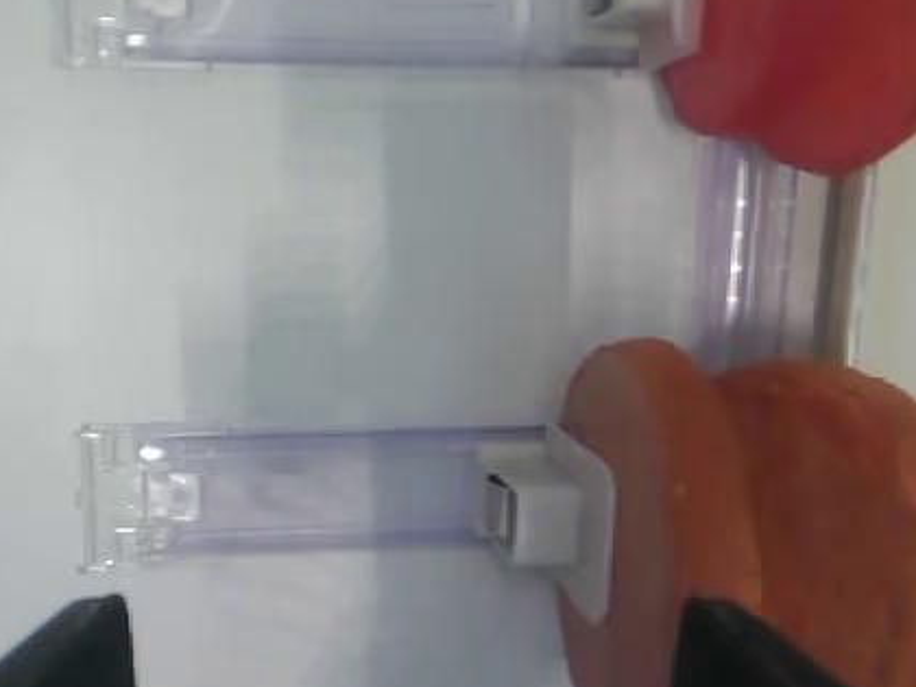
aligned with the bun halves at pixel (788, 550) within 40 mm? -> no
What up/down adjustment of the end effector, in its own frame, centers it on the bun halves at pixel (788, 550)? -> 55 mm down
